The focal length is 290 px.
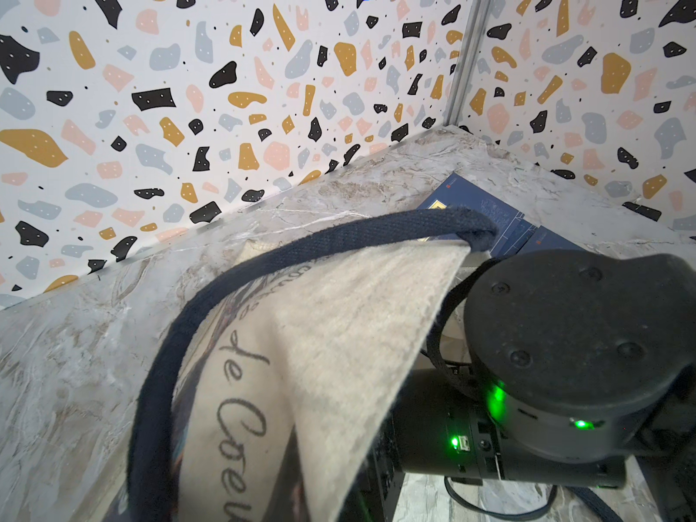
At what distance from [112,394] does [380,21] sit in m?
0.699

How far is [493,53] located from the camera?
70.8 centimetres

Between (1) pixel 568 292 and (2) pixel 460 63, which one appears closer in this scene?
(1) pixel 568 292

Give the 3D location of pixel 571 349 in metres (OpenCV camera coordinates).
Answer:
(0.069, 0.026, 0.097)

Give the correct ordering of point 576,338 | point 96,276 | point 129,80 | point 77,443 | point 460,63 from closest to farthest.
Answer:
point 576,338 < point 77,443 < point 129,80 < point 96,276 < point 460,63

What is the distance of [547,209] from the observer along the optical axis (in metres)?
0.578

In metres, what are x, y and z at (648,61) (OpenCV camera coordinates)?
(0.484, -0.302, 0.539)

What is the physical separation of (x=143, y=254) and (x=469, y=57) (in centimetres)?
81.5

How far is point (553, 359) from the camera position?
9.7 centimetres

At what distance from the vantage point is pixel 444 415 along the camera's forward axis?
0.166 m

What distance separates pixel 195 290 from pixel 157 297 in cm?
5.7

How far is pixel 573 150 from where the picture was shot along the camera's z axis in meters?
0.665

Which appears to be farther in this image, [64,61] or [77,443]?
[64,61]

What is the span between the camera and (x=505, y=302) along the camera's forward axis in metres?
0.112

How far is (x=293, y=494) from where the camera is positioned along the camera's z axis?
0.059m

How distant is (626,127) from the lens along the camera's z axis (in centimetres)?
59.2

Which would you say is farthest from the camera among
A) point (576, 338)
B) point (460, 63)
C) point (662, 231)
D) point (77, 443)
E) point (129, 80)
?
point (460, 63)

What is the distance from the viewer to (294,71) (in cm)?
50.7

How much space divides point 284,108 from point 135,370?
0.458 m

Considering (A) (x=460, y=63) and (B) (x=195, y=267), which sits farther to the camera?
(A) (x=460, y=63)

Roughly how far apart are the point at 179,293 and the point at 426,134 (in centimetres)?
69.3

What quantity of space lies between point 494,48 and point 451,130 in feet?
0.549

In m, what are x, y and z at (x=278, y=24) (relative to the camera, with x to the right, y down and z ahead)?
(-0.109, -0.337, 0.452)
